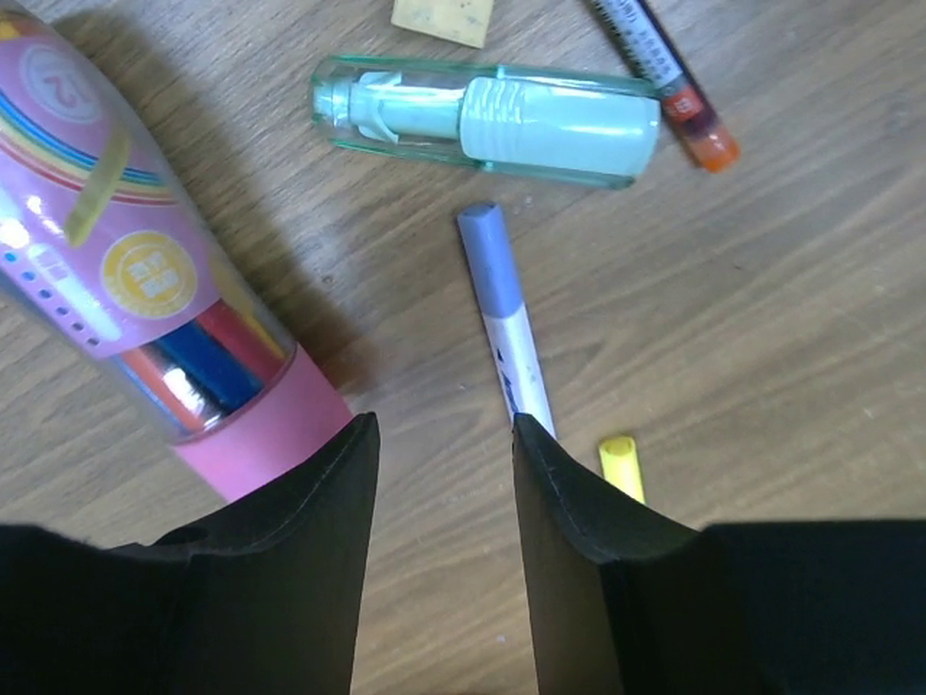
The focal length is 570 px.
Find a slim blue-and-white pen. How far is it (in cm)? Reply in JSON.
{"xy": [489, 257], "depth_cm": 15.5}
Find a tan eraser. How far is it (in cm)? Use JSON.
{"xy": [455, 20], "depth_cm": 12.7}
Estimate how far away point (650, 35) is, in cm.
13.4
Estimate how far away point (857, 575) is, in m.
0.032
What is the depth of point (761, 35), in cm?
14.3
